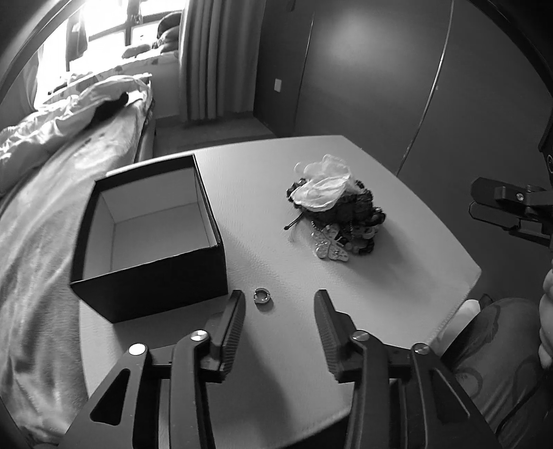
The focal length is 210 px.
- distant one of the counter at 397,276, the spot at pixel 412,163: the spot at pixel 412,163
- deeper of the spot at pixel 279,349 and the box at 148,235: the box at 148,235
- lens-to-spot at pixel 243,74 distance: 1.210 metres
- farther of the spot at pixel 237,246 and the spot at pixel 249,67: the spot at pixel 249,67
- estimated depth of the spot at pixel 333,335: 0.077 metres
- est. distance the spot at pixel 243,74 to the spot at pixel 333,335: 1.725 metres
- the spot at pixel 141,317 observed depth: 0.127 metres
